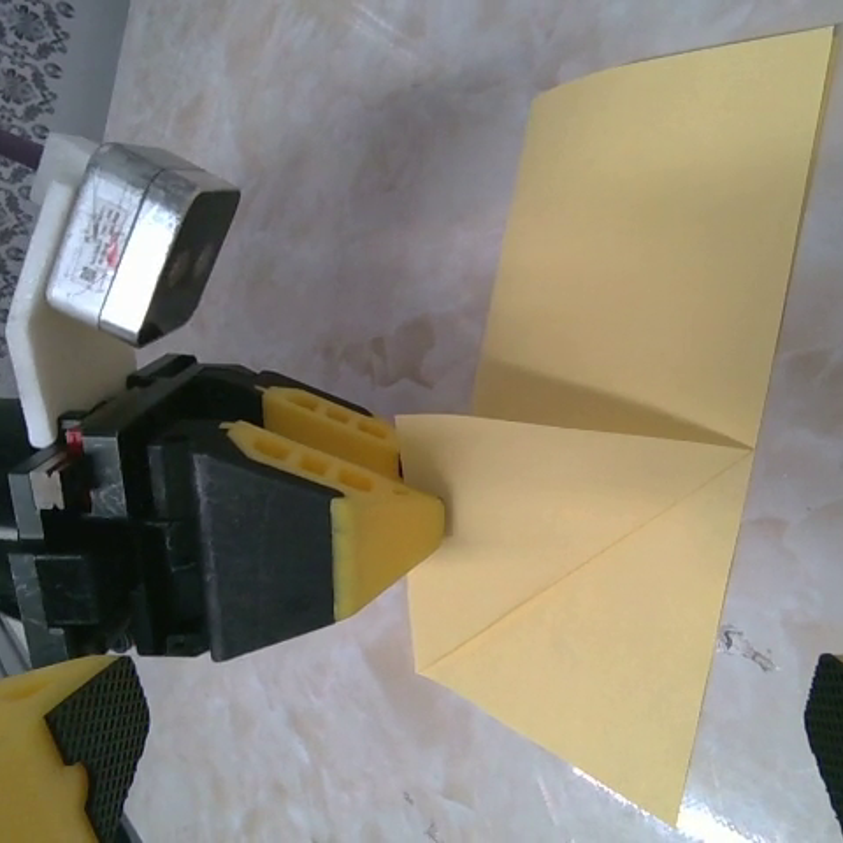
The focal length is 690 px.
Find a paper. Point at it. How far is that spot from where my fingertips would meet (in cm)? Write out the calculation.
Where the fingertips would meet: at (479, 690), depth ~ 9.3 cm
Paper: at (589, 483), depth ~ 19.6 cm
Ahead = object depth - fingertip depth = 19.6 - 9.3 = 10.3 cm
Right of the fingertips ~ 3.2 cm
Down from the fingertips ~ -2.0 cm
Total distance = sqrt(ahead**2 + right**2 + down**2) = sqrt(10.3**2 + 3.2**2 + (-2.0)**2) = 11.0 cm
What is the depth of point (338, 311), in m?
0.307
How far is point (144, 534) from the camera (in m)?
0.172
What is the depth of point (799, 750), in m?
0.150
